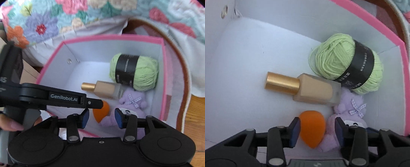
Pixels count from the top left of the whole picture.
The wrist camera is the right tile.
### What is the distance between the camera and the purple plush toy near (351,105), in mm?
Somewhere near 214 mm.

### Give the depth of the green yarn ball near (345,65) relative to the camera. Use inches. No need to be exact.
7 in.

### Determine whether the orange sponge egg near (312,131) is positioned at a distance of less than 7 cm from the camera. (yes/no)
no

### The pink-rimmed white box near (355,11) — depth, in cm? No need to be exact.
About 17 cm.

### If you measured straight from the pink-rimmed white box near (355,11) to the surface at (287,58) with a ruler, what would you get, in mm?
It's about 124 mm.

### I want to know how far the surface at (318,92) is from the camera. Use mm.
Estimated at 195 mm.

